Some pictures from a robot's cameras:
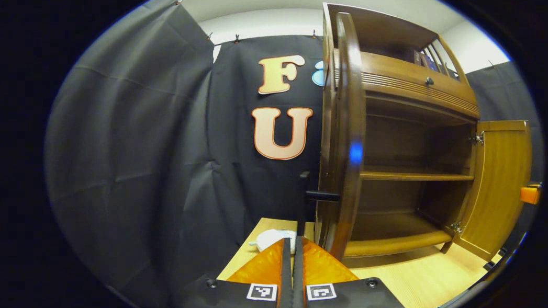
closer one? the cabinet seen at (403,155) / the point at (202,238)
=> the cabinet seen at (403,155)
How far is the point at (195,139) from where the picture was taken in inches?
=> 34 inches
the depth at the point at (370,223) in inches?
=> 22 inches
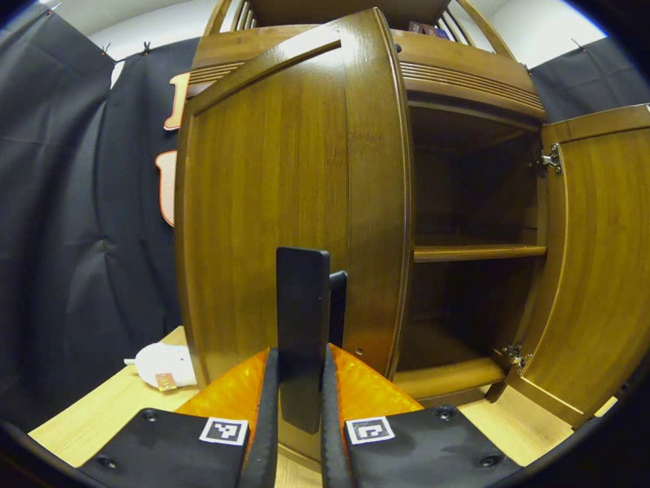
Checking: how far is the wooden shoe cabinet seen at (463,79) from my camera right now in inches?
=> 11 inches
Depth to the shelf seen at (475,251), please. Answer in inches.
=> 12 inches
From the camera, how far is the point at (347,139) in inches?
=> 6 inches
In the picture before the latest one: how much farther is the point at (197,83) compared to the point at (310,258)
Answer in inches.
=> 30 inches
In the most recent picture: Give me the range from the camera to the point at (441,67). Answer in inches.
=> 11 inches
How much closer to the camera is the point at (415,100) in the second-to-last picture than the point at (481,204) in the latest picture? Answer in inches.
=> 9 inches
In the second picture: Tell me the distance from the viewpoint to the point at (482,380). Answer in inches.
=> 14 inches
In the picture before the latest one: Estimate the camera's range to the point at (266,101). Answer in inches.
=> 36 inches
